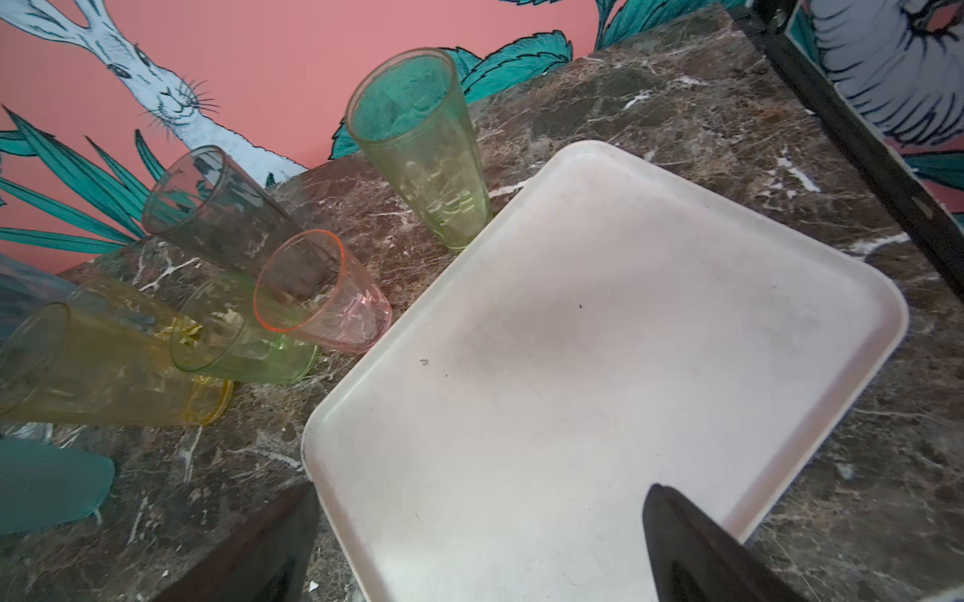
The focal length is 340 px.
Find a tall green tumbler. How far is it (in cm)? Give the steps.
Position in the image: (406, 86)
Edges: (389, 183), (469, 117)
Apparent size = sqrt((469 - 389)^2 + (183 - 117)^2) = 104 px
Actual size ≈ 7.2 cm
Depth = focal length * actual size / apparent size = 340 * 7.2 / 104 = 23.5 cm
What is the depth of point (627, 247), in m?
0.286
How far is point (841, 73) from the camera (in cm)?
33.2
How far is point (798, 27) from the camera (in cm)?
36.8
